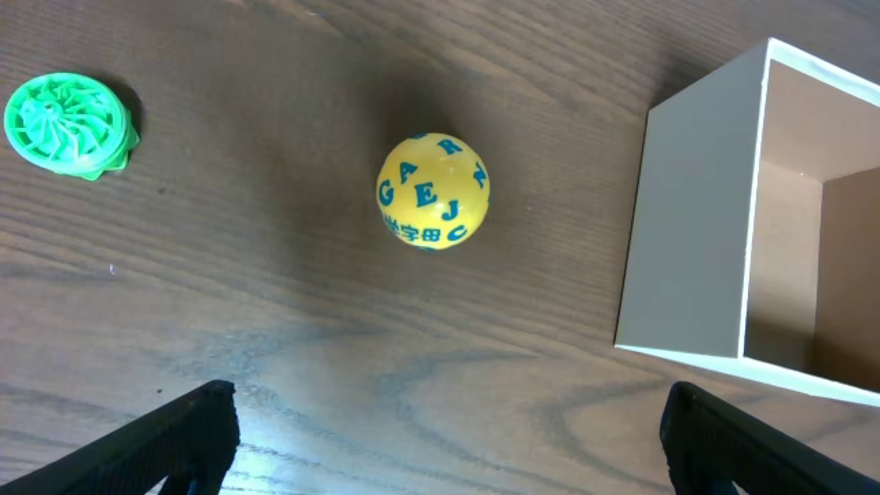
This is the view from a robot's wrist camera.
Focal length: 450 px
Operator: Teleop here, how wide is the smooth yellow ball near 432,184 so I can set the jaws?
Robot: 6.1 cm.
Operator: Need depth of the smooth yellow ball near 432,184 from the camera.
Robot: 23.0 cm.
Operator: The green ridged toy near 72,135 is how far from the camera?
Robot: 22.4 cm.
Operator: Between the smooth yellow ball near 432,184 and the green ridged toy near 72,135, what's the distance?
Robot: 18.4 cm.
